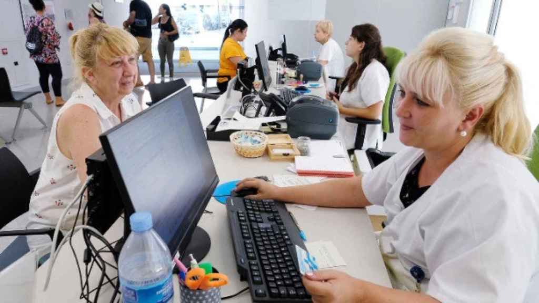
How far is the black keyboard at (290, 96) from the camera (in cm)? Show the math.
Endpoints: (286, 104), (301, 92)
Physical size ~ 16.8 cm
Size in the image = sqrt((301 - 286)**2 + (104 - 92)**2) = 19 px
Focal length ~ 360 px
Distance from the camera = focal length * physical size / size in the image = 360 * 16.8 / 19 = 318.3 cm
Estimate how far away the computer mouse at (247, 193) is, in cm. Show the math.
Endpoints: (234, 194), (257, 189)
Physical size ~ 8.8 cm
Size in the image = sqrt((257 - 234)**2 + (194 - 189)**2) = 24 px
Distance from the camera = focal length * physical size / size in the image = 360 * 8.8 / 24 = 132.0 cm
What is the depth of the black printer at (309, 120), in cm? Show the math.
Endpoints: (285, 117), (338, 117)
Physical size ~ 29.7 cm
Size in the image = 338 - 285 = 53 px
Distance from the camera = focal length * physical size / size in the image = 360 * 29.7 / 53 = 201.7 cm
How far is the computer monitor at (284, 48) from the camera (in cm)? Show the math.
Endpoints: (282, 34), (285, 60)
Physical size ~ 37.7 cm
Size in the image = sqrt((285 - 282)**2 + (60 - 34)**2) = 26 px
Distance from the camera = focal length * physical size / size in the image = 360 * 37.7 / 26 = 522.0 cm
